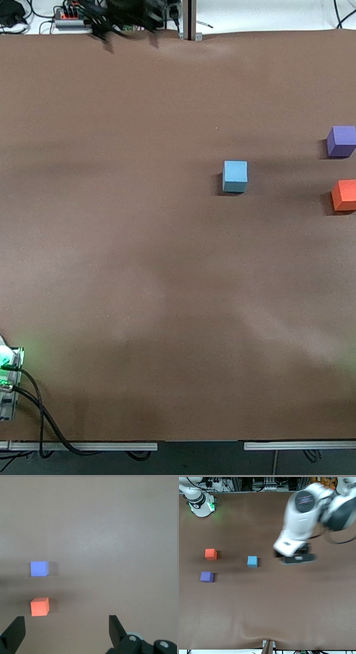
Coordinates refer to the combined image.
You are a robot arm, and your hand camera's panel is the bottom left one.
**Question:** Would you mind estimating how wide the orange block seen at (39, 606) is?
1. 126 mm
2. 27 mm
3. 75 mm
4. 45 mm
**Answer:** 3. 75 mm

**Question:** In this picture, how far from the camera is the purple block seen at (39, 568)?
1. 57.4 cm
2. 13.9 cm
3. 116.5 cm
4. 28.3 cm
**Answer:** 1. 57.4 cm

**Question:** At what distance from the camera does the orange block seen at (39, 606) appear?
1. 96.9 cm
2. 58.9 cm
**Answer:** 2. 58.9 cm

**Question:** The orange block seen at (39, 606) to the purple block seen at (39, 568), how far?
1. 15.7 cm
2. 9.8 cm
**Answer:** 1. 15.7 cm

